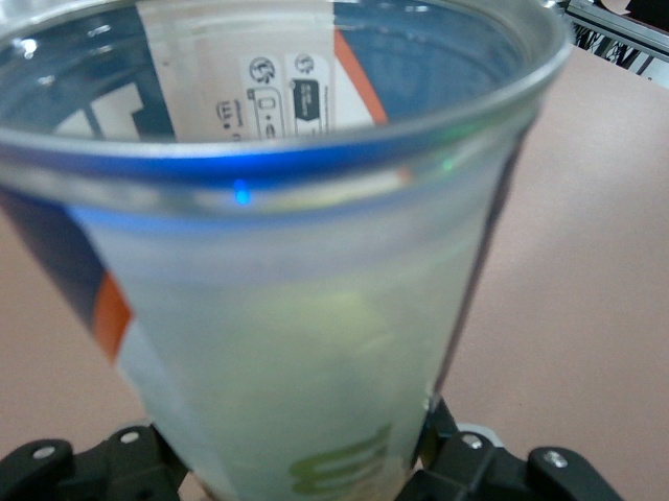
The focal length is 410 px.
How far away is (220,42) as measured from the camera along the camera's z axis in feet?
0.503

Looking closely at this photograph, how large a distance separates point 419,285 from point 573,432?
209 millimetres

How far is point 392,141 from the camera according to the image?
0.113m

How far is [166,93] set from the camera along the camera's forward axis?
0.496ft

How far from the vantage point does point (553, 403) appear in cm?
25.9

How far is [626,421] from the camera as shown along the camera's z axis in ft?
0.858

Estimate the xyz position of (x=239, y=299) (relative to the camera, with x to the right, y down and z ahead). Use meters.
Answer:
(-0.020, 0.009, 0.083)

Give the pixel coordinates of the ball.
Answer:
(335, 356)

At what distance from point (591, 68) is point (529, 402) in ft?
2.633

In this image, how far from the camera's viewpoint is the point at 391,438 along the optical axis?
0.110m

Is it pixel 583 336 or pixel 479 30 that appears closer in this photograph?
pixel 479 30

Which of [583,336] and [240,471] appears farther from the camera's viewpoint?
[583,336]

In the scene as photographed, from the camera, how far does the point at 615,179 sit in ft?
1.615

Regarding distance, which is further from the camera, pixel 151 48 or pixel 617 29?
pixel 617 29

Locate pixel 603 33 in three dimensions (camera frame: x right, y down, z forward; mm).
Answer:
(972, -809, 1469)

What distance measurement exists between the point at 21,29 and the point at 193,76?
5.3 centimetres

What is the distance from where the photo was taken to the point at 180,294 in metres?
0.083

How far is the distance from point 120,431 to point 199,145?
81 mm

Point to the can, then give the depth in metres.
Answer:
(304, 314), 0.087 metres
